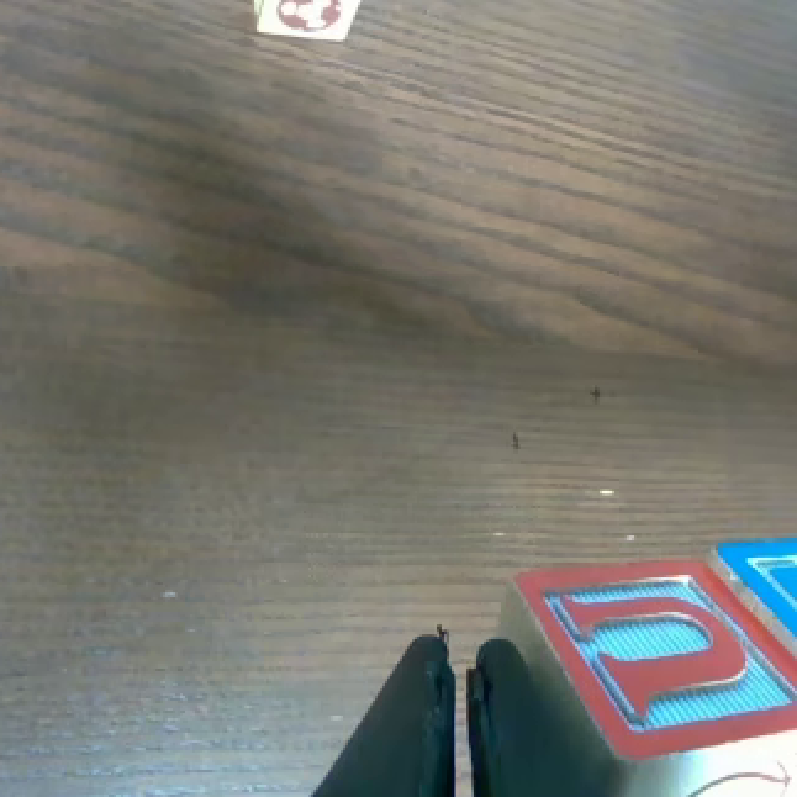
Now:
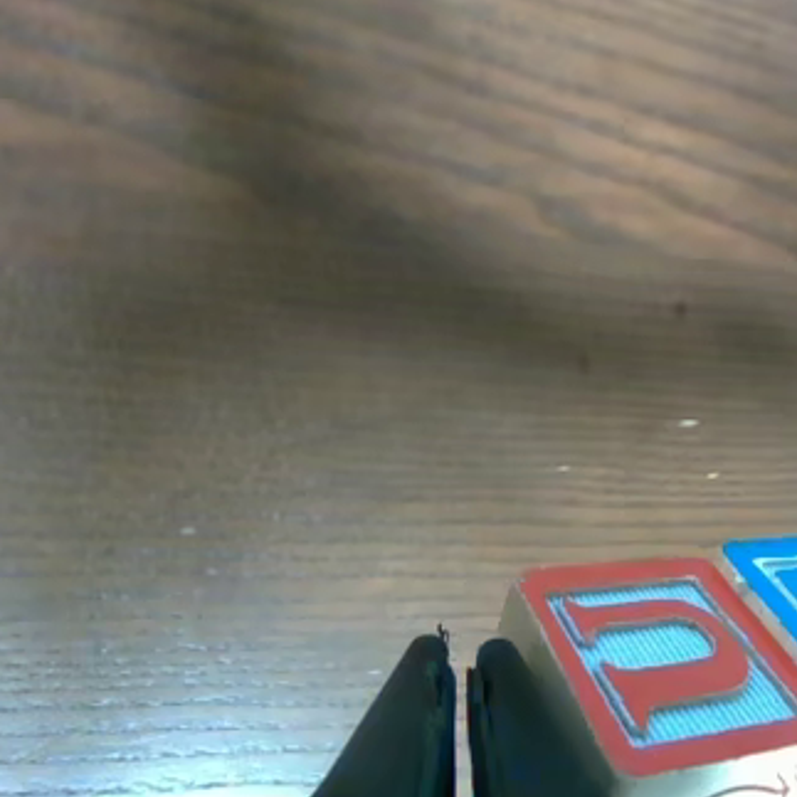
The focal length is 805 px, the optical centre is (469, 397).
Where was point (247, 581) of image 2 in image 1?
[223, 637]
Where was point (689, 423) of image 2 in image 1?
[607, 492]
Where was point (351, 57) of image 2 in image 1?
[311, 191]
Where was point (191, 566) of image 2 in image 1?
[173, 625]
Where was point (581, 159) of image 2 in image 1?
[507, 269]
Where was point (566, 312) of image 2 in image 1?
[497, 399]
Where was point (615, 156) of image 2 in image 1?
[537, 266]
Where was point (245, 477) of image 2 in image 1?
[221, 546]
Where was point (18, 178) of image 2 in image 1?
[30, 296]
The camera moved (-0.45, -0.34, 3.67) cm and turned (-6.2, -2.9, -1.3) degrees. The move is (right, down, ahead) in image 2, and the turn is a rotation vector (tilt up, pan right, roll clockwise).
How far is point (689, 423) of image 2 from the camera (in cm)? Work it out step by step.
In image 1: (607, 492)
Lens distortion: small
With the camera's turn undone = (607, 492) rotated by (6.2, 2.9, 1.3) degrees = (647, 409)
Disparity in x = 647 - 689 = -42 px
Pixels from centre = 647 - 469 = 178 px
Depth = (focal length * move right - pixels from centre * move ahead) / disparity = (805 * (-0.45) - 178 * 3.67) / (-42) = (-362.25 - 653.26) / (-42) = -1015.51 / (-42) = 24.2 cm
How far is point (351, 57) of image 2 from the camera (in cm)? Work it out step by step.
In image 1: (311, 191)
Lens distortion: small
With the camera's turn undone = (311, 191) rotated by (6.2, 2.9, 1.3) degrees = (354, 94)
Disparity in y = 94 - 57 = 37 px
Pixels from centre = 94 - 397 = -303 px
Depth = (focal length * move down - pixels from centre * move ahead) / disparity = (805 * (-0.34) - (-303) * 3.67) / 37 = (-273.7 - (-1112.01)) / 37 = 838.31 / 37 = 22.7 cm
